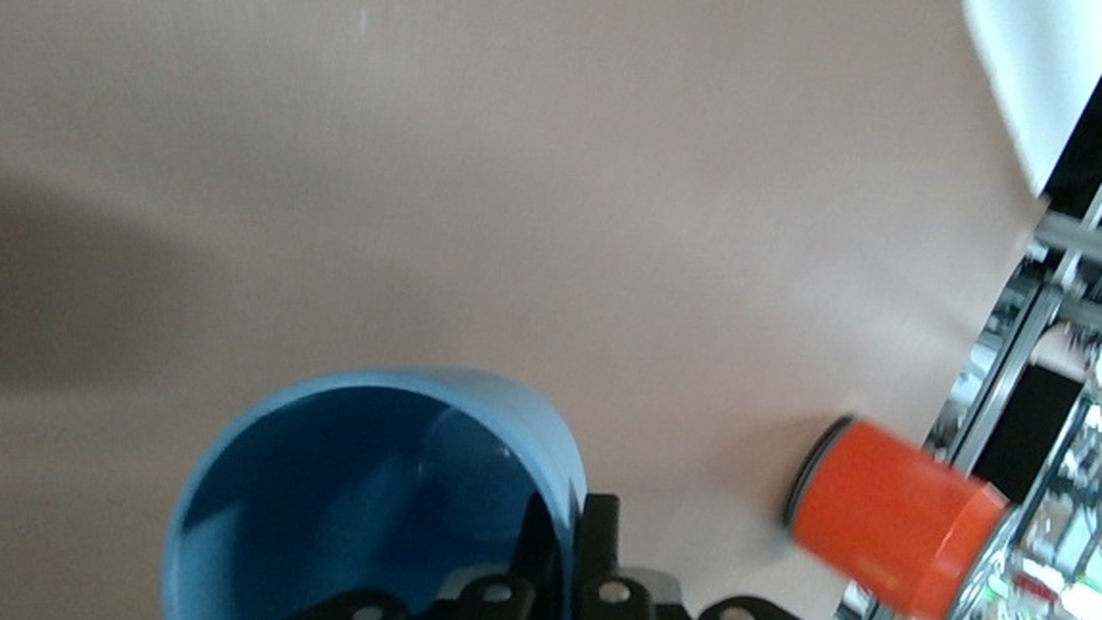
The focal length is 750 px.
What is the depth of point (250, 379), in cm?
30.6
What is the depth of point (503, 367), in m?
0.42
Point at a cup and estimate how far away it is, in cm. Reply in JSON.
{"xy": [367, 528], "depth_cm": 19.6}
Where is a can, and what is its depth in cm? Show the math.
Location: (893, 517)
Endpoints: (863, 587), (933, 455)
Apparent span = sqrt((933 - 863)^2 + (587 - 455)^2) = 149 px
Real span ≈ 16.6 cm
Depth = focal length * real span / apparent span = 750 * 16.6 / 149 = 83.6 cm
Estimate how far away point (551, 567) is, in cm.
13.5
